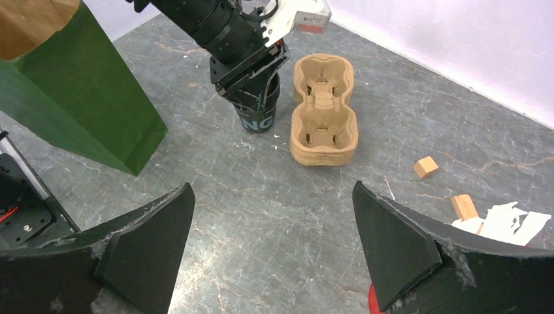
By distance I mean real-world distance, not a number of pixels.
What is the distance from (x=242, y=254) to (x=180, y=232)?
1.079ft

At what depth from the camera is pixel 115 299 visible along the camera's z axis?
0.078 m

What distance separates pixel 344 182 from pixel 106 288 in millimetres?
449

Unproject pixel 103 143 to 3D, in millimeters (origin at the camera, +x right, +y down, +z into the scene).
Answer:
(-253, -21, 413)

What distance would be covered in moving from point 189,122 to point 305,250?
0.334 m

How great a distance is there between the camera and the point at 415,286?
84 mm

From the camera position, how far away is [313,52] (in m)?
0.657

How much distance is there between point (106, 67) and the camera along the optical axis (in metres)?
0.379

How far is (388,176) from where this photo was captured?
0.493 meters

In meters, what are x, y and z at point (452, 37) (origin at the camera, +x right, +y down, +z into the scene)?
(0.357, -0.243, 0.565)

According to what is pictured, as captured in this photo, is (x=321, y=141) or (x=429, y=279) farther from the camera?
(x=321, y=141)

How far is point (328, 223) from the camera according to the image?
17.97 inches

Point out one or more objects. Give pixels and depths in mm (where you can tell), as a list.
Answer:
- cup [260, 118]
- tray [323, 111]: 475 mm

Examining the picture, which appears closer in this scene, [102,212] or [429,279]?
[429,279]

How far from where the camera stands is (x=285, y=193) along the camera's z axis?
484mm

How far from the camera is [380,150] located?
1.706ft

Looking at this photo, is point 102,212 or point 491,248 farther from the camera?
point 102,212

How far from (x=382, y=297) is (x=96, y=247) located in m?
0.100
